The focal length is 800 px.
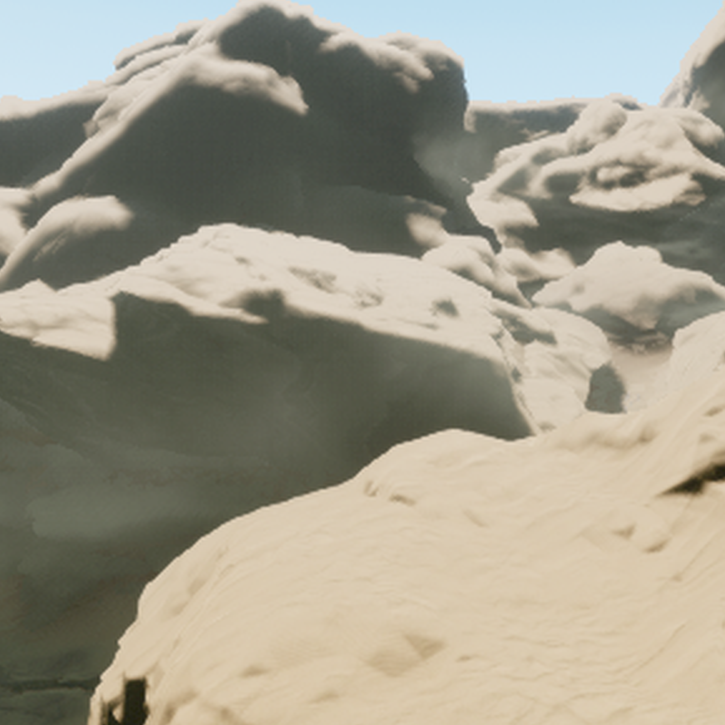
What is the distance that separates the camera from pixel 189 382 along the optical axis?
151 feet

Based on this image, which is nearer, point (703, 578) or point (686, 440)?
point (703, 578)

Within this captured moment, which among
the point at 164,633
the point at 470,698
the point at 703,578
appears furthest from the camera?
the point at 164,633

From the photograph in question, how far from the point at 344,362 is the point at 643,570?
102 ft

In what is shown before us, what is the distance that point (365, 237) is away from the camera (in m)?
78.0

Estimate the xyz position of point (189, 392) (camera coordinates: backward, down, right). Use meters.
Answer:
(-46.79, 1.42, -9.77)

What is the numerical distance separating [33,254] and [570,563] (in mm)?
62713

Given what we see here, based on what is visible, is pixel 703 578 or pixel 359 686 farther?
pixel 703 578

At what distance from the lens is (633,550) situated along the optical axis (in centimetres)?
1773

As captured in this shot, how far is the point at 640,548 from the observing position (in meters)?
17.7

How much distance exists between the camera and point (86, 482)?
53.8 metres

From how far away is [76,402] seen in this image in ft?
158

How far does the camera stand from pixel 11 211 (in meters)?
77.3

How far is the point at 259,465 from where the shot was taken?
177 feet

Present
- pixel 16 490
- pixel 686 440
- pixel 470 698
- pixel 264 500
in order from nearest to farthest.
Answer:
pixel 470 698, pixel 686 440, pixel 264 500, pixel 16 490

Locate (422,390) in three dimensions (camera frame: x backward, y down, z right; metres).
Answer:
(-47.13, 1.34, 3.59)

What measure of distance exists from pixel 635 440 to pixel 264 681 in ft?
38.7

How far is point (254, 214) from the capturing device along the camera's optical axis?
7507 centimetres

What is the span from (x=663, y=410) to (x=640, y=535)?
4.52 m

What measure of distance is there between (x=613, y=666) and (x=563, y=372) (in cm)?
4763

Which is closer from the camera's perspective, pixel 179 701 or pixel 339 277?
pixel 179 701

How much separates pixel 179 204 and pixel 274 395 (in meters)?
35.8

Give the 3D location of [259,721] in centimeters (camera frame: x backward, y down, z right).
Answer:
(-1350, 549, -157)
